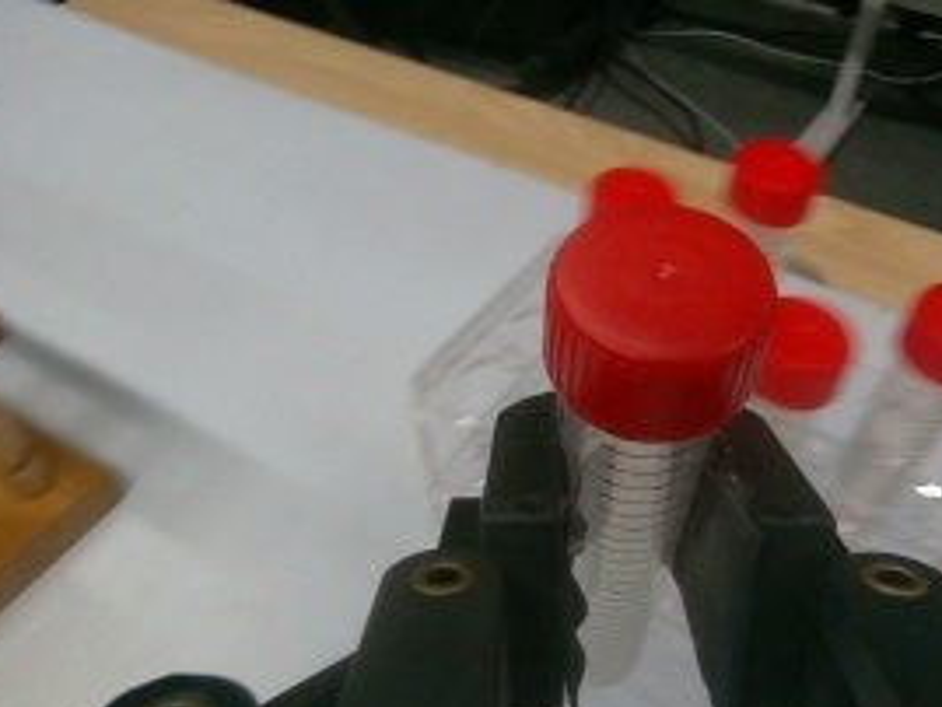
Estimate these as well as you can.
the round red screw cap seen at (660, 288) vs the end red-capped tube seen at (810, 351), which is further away Given the round red screw cap seen at (660, 288) and the end red-capped tube seen at (810, 351), the farther one from the lens is the end red-capped tube.
